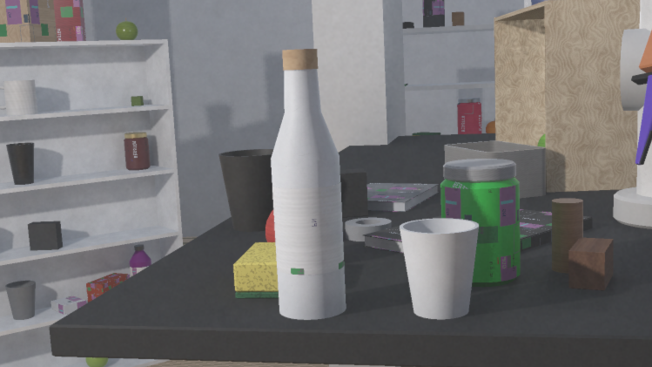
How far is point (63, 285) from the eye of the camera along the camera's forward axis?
99.42 inches

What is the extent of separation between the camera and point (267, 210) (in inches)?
43.54

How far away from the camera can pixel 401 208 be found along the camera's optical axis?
47.43 inches

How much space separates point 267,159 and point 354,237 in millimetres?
165

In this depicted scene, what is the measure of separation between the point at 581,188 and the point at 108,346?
854mm

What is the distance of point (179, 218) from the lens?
2.569 metres

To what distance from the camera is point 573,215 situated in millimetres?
814

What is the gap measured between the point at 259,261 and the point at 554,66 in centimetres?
70.5

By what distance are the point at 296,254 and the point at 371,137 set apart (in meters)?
1.523

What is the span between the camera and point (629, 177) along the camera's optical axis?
1.307m

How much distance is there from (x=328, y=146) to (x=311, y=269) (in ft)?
0.351

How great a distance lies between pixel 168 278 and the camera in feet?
2.876

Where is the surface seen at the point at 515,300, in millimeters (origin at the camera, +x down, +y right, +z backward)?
(105, 171, -739)

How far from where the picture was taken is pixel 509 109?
1.774m

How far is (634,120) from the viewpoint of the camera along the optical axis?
1294 mm

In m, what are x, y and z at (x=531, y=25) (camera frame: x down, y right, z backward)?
(-0.335, 0.436, -1.747)

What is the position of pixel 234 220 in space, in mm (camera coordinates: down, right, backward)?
(50, -125, -1119)
